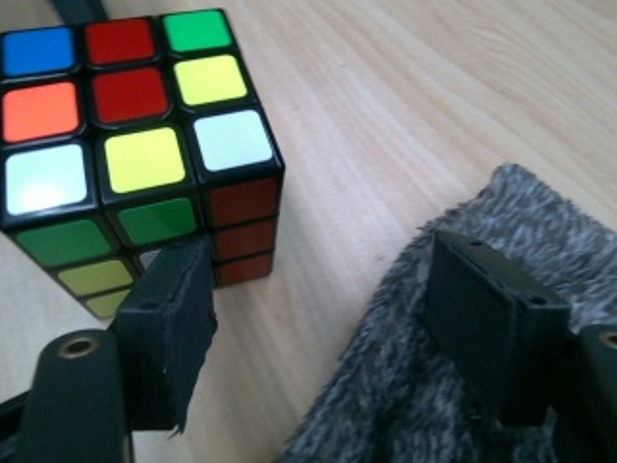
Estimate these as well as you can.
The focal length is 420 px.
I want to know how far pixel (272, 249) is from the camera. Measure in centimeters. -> ~10.4 centimeters.
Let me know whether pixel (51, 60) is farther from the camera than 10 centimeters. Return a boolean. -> False
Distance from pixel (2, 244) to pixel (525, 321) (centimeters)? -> ~14.5 centimeters.
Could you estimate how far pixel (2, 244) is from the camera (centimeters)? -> ~12.7 centimeters.
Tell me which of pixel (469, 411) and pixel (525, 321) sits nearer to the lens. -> Pixel (525, 321).
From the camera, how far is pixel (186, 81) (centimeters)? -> ~8.2 centimeters.
